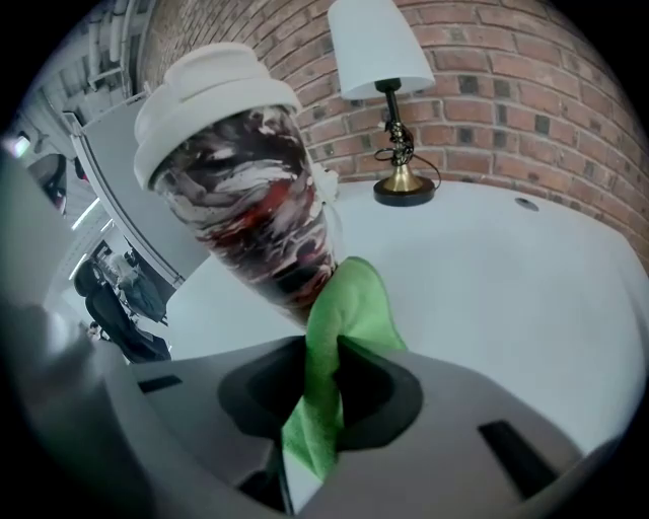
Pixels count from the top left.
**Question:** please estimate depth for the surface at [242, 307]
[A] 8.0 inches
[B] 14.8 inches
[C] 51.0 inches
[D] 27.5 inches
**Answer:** A

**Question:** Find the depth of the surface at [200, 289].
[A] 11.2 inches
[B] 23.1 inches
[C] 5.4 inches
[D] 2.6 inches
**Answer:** A

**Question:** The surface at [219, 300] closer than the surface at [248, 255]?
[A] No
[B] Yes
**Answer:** A

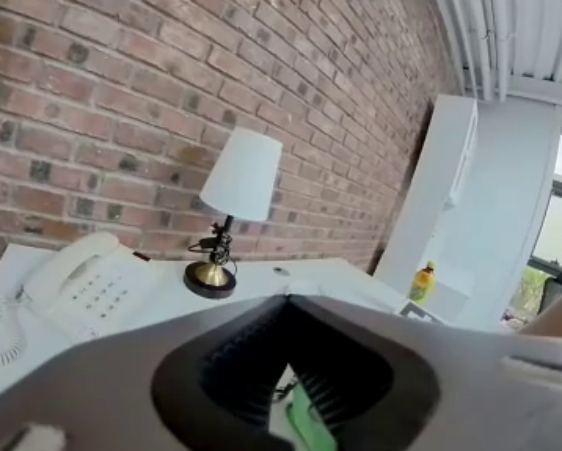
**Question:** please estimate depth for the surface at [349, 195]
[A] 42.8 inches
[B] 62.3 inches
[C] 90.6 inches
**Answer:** A

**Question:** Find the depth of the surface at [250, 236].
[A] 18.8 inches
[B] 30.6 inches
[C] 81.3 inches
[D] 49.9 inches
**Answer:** B

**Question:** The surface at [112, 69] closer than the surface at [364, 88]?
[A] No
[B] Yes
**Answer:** B

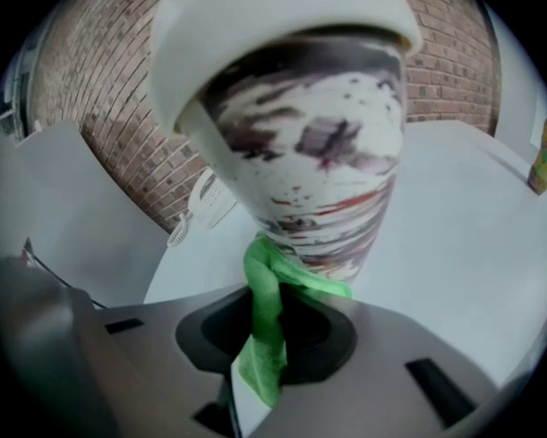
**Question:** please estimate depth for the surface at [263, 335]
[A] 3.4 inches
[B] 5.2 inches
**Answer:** A

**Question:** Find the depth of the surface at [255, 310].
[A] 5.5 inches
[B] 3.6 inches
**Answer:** B

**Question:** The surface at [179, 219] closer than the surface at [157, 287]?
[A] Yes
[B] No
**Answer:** B

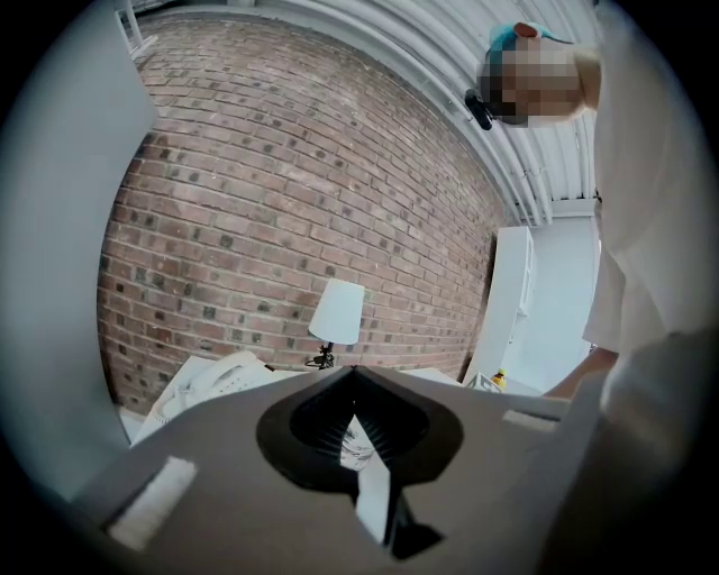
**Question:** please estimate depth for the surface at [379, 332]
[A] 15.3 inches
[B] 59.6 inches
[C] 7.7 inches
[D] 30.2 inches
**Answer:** D

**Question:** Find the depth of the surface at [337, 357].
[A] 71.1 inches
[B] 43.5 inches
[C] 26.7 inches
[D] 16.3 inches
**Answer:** C

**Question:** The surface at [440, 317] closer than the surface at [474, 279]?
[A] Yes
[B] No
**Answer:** A

